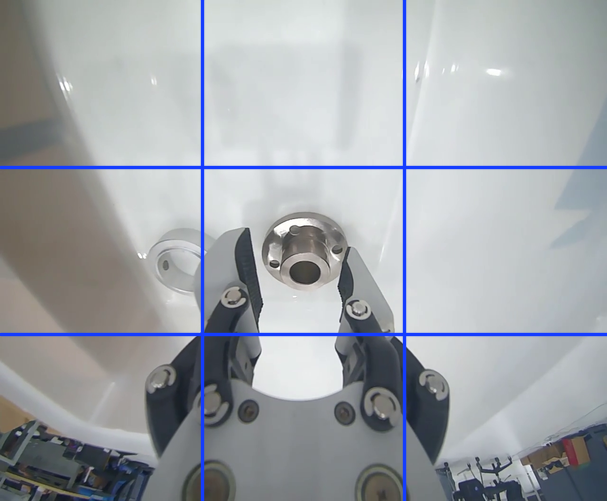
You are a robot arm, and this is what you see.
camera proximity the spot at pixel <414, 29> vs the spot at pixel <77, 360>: spot at pixel <414, 29>
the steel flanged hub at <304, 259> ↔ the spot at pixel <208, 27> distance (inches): 4
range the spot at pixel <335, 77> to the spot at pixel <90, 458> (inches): 156
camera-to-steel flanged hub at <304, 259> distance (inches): 5
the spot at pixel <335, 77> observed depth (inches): 4
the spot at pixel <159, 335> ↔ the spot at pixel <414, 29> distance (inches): 10
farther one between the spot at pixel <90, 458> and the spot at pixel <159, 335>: spot at pixel <90, 458>
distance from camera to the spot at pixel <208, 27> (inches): 3
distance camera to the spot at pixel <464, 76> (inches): 4
